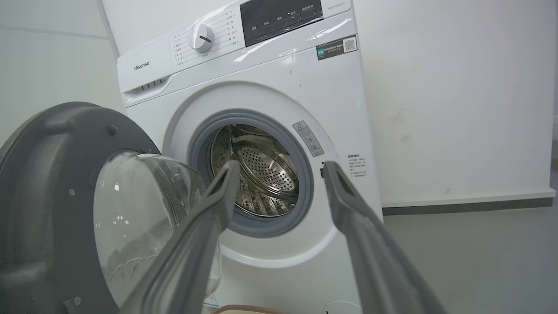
- distance from camera to the spot at pixel (102, 95) (millimetres): 1008
- the spot at pixel (209, 150) range from camera (millimetres): 611
- the spot at pixel (483, 156) range from camera (millimetres): 824
- the spot at pixel (77, 260) z-depth (millimetres): 220
- the spot at pixel (461, 90) z distance from camera (millimetres): 783
- the spot at pixel (43, 32) distance to camera (millimetres): 821
- camera range to the spot at pixel (193, 188) (millimetres): 430
